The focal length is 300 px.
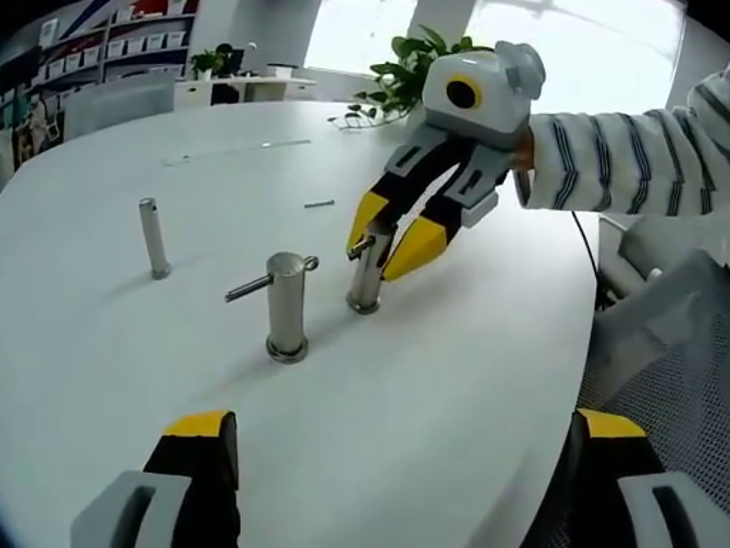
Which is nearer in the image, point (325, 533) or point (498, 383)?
point (325, 533)

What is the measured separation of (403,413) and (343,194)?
11.39 inches

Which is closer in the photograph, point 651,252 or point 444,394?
point 444,394

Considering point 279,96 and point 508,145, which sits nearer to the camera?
point 508,145

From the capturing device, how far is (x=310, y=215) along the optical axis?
1.042 feet

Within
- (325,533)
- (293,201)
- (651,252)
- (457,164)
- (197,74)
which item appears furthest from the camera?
(197,74)

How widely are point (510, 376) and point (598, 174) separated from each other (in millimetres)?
199

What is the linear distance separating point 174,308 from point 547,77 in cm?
263.7

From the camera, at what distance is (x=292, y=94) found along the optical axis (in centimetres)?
282.0

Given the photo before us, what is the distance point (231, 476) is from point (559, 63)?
2709 millimetres

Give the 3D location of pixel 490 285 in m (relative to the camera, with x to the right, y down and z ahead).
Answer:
(0.123, 0.011, 0.280)

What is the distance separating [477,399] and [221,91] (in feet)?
13.20

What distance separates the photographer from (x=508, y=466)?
0.14 meters

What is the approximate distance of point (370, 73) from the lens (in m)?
2.87

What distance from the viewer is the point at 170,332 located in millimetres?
167

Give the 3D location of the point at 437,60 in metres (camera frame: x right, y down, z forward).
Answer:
(0.046, -0.151, 0.168)

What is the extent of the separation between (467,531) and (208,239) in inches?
11.48

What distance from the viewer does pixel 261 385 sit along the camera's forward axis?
156 mm

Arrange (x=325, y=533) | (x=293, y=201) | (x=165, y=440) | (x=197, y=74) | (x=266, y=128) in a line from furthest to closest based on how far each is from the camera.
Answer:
1. (x=197, y=74)
2. (x=266, y=128)
3. (x=293, y=201)
4. (x=325, y=533)
5. (x=165, y=440)

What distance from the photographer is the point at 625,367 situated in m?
0.21

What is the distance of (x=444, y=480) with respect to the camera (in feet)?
0.42

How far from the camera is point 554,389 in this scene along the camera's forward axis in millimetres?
185

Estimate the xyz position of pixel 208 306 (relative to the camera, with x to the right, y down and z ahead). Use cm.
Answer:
(-11.1, 2.2, 19.2)
